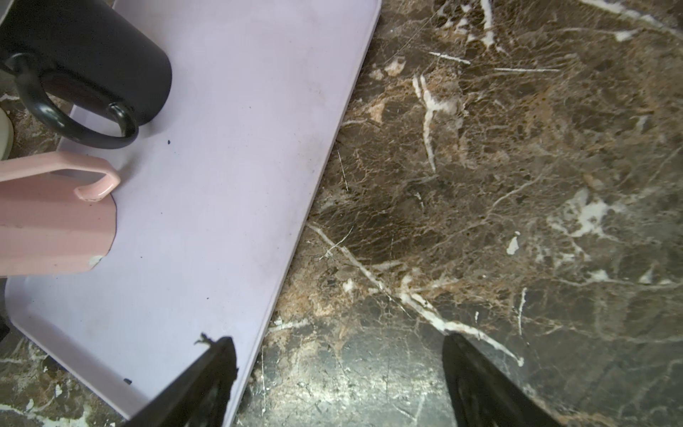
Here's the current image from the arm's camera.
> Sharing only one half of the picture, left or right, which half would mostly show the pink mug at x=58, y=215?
Left
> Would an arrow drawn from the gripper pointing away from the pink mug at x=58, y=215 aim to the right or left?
Right
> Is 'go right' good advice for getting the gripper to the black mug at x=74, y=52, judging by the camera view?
No
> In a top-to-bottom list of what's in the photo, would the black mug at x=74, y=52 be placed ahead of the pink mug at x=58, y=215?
Yes
